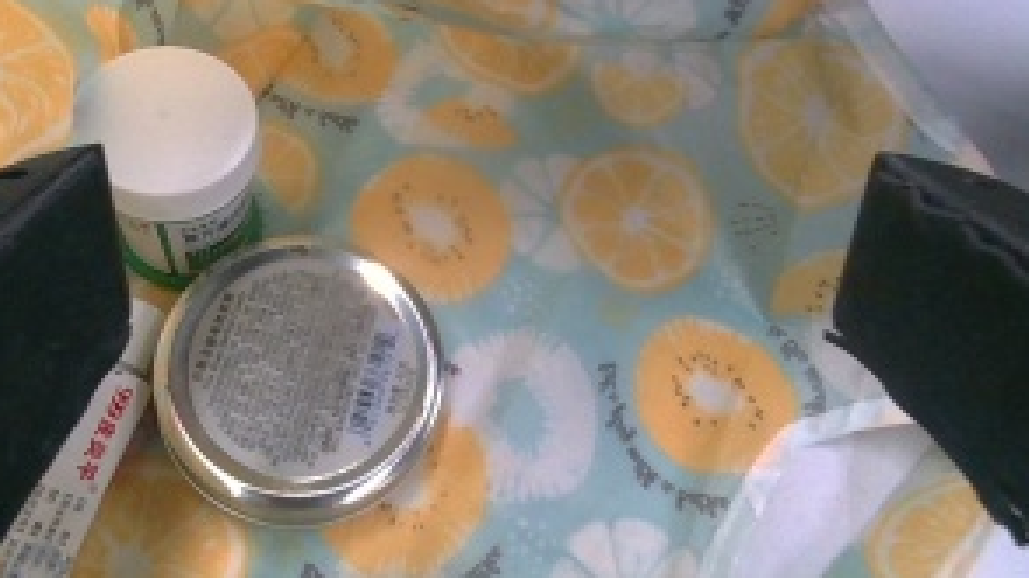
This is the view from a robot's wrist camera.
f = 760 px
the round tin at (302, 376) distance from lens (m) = 0.181
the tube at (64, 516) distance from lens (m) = 0.169
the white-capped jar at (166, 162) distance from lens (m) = 0.172
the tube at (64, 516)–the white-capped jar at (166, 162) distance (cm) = 8.2
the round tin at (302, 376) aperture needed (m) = 0.068
